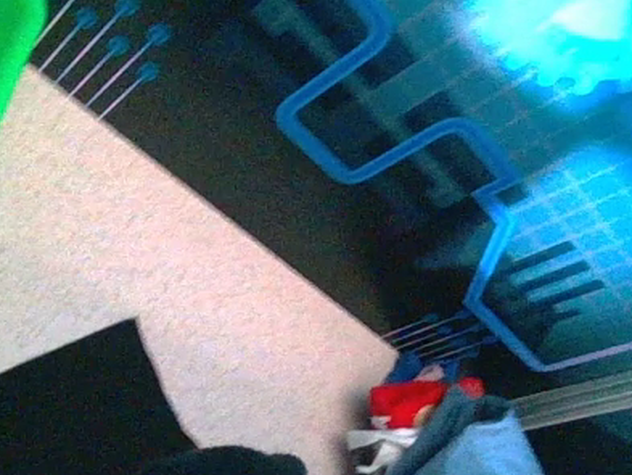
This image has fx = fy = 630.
- Depth reading at the spot at pixel (470, 342)?
(A) 416 millimetres (B) 914 millimetres
- B
- Let me know whether the spot at pixel (185, 425) is farther from the camera than 390 millimetres.
(A) No (B) Yes
- B
- How far is the spot at pixel (26, 74) from me, looking through this camera?
(A) 280 millimetres (B) 599 millimetres
- B
- Okay, the spot at pixel (599, 350) versus the spot at pixel (238, 47): which one's closer to the camera?
(A) the spot at pixel (599, 350) (B) the spot at pixel (238, 47)
- B
